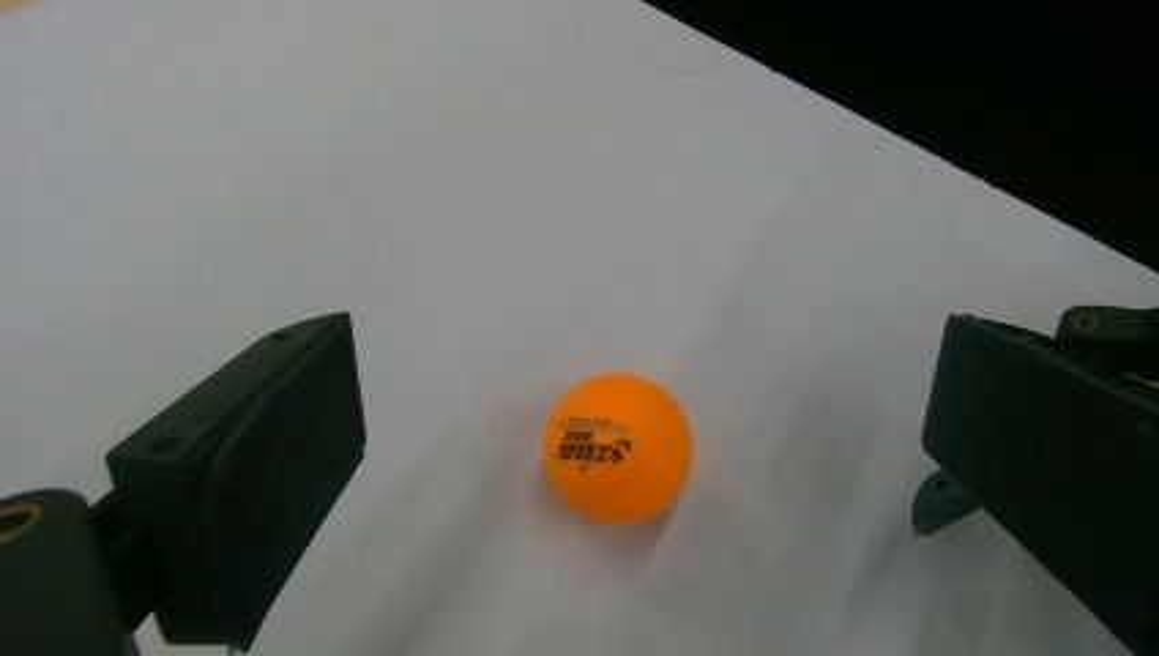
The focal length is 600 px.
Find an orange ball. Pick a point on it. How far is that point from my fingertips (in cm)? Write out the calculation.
Where the fingertips would meet: pixel (632, 338), depth ~ 11.2 cm
Orange ball: pixel (616, 435), depth ~ 14.4 cm
Ahead = object depth - fingertip depth = 14.4 - 11.2 = 3.2 cm
Right of the fingertips ~ -0.1 cm
Down from the fingertips ~ 2.4 cm
Distance = sqrt(ahead**2 + right**2 + down**2) = sqrt(3.2**2 + (-0.1)**2 + 2.4**2) = 4.0 cm
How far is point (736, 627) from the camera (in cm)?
16.3
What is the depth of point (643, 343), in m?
0.20
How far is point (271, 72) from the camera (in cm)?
23.7
